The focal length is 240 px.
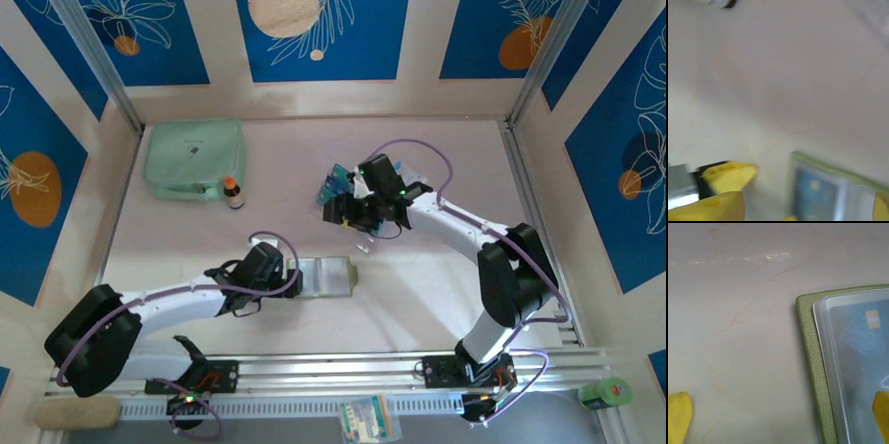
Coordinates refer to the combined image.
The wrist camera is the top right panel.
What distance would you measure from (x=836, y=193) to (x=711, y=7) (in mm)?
318

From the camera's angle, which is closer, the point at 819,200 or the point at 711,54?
the point at 819,200

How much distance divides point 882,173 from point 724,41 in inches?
10.82

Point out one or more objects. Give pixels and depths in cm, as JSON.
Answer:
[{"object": "card holder", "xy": [856, 212], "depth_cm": 20.4}]

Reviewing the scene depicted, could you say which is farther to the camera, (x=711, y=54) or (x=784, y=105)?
(x=711, y=54)

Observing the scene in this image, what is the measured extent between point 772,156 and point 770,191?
46 millimetres

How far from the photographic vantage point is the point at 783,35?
0.859 ft

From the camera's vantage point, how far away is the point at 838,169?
22.0cm

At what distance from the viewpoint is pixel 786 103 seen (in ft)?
0.875

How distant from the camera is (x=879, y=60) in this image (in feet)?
0.603

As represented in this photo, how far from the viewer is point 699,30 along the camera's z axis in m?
0.404

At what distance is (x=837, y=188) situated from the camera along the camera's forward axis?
8.28 inches

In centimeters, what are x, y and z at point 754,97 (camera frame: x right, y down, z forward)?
(-3.0, -1.6, 31.0)

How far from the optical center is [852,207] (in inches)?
8.11

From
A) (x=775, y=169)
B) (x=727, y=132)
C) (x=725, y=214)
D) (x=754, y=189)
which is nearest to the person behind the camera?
(x=725, y=214)

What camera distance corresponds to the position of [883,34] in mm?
179

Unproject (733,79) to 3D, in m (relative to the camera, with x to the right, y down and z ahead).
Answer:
(-0.062, -0.042, 0.342)

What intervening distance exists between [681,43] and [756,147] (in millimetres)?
266
